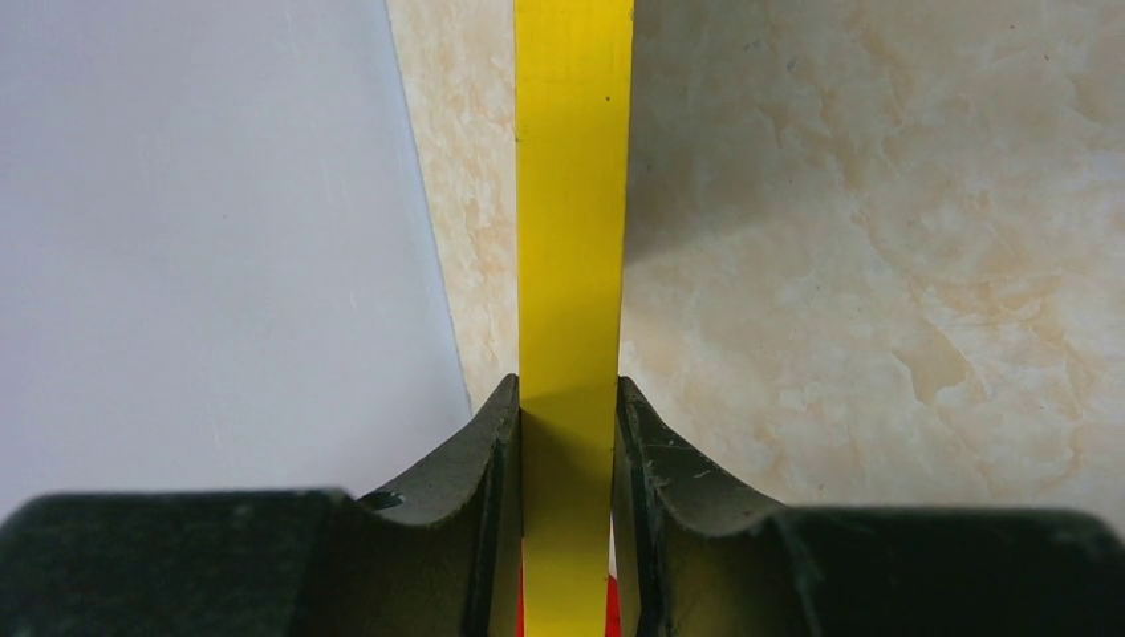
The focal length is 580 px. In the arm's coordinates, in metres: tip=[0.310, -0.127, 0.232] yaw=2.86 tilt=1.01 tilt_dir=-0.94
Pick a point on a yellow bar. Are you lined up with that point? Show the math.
Yellow bar: pixel (572, 32)
Going straight down, the gripper lands at: (912, 273)
Offset right in the image ~ 0.019 m, after correcting for the viewing angle (in raw pixels, the point is left of the landing spot)
Offset up in the image ~ 0.082 m
Image right, in the arm's axes = (cos(yaw), sin(yaw)) = (cos(2.86), sin(2.86)) = (-0.961, 0.278)
Image up, in the arm's axes = (-sin(yaw), cos(yaw)) = (-0.278, -0.961)
Move = offset right * image right + offset up * image up = 0.019 * (-0.961, 0.278) + 0.082 * (-0.278, -0.961) = (-0.041, -0.074) m
Target = tip + move = (0.310, -0.127) + (-0.041, -0.074) = (0.269, -0.201) m
Distance to move = sqrt((-0.041)**2 + (-0.074)**2) = 0.085 m
Lined up (within 0.02 m)? 0.085 >= 0.02, so no
